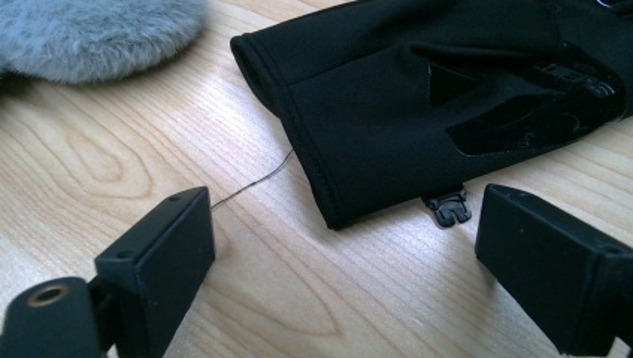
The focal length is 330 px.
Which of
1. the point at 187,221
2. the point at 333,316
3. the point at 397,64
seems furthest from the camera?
the point at 397,64

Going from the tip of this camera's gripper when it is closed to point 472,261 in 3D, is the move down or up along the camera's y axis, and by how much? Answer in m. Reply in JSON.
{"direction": "down", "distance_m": 0.019}

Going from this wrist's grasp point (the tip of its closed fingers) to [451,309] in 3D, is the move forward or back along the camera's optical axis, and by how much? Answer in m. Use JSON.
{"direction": "back", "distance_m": 0.019}

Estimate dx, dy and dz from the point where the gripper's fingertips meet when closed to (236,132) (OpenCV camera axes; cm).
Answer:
(-3.9, -2.4, 1.0)

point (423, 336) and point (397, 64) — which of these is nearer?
point (423, 336)

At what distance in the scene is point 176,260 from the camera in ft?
0.220

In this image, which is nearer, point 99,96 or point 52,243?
point 52,243

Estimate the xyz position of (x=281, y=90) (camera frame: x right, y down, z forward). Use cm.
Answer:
(-1.2, -3.0, 11.0)

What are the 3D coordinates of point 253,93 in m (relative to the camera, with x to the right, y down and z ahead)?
(-0.026, -0.035, 0.132)

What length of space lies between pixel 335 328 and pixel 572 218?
0.063m

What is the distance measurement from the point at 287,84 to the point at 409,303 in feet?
0.262

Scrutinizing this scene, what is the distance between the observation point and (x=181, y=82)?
5.29 inches

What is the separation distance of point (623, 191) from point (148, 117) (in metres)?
0.174

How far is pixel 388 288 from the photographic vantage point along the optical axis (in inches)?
3.76

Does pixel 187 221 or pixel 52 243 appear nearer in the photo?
pixel 187 221

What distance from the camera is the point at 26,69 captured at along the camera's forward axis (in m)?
0.125

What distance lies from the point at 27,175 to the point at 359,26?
0.427 ft

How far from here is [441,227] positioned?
0.105m

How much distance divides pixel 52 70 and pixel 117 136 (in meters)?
0.038

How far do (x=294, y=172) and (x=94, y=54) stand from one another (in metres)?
0.090

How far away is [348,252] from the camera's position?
0.100 metres

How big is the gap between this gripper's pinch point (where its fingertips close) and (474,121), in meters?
0.053

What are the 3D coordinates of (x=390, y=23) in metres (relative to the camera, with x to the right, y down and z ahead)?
(0.028, -0.058, 0.121)

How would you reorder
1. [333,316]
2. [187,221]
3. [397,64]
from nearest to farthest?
1. [187,221]
2. [333,316]
3. [397,64]

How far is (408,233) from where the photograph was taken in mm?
104

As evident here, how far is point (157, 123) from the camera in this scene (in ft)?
0.408

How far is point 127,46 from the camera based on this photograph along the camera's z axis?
0.126 m
